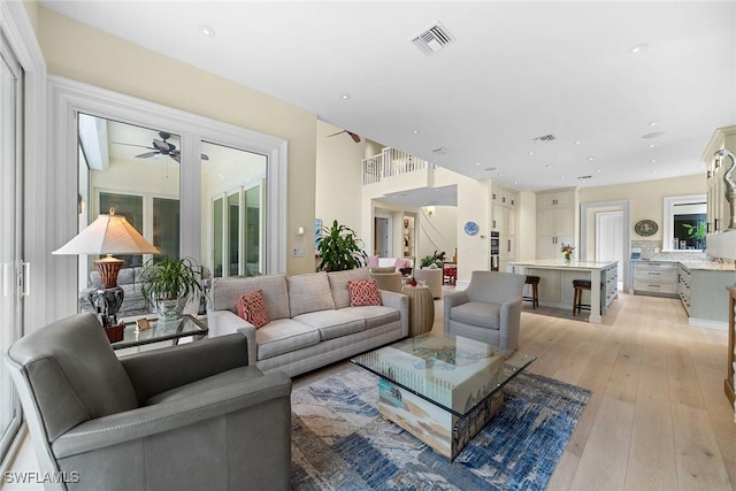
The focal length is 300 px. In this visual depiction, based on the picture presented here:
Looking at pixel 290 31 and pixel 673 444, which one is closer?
pixel 673 444

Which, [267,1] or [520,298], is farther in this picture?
[520,298]

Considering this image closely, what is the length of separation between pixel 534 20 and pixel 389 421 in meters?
3.03

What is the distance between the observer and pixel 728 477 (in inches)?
62.2

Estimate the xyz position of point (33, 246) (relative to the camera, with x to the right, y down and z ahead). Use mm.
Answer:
(-2384, 8, 2141)

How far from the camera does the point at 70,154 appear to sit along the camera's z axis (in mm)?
2369

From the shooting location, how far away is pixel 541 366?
9.85 ft

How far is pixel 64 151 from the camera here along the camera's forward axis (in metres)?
2.34

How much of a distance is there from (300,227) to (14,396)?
2.71 meters

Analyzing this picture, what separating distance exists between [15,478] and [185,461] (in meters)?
1.31

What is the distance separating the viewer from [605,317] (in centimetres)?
495

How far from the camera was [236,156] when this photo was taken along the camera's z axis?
3.49 metres

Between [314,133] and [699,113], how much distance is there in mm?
4674

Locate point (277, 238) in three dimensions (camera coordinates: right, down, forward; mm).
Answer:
(-1104, -84, 3670)

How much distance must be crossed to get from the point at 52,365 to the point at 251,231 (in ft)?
9.10

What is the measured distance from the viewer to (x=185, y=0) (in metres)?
2.11

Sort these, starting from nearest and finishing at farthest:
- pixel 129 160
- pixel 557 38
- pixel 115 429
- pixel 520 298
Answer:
pixel 115 429 < pixel 557 38 < pixel 129 160 < pixel 520 298

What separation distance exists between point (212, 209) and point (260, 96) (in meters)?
1.42

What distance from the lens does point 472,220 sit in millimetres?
7516

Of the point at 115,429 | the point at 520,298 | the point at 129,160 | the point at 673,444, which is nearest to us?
the point at 115,429

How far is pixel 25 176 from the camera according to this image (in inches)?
81.7

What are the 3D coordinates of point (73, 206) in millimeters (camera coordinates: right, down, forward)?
(-2351, -312, 2391)

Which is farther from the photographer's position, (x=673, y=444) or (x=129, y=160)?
(x=129, y=160)
